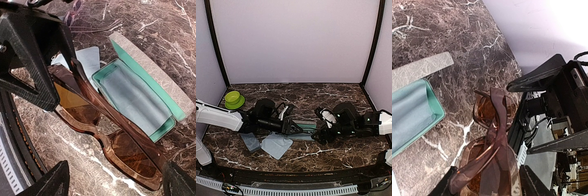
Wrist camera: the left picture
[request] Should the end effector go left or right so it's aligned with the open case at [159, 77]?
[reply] Hmm, right.
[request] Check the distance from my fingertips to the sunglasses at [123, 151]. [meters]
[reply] About 0.020 meters from the sunglasses at [123, 151].
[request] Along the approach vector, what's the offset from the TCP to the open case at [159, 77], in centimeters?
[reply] The open case at [159, 77]: 9.2 centimeters.
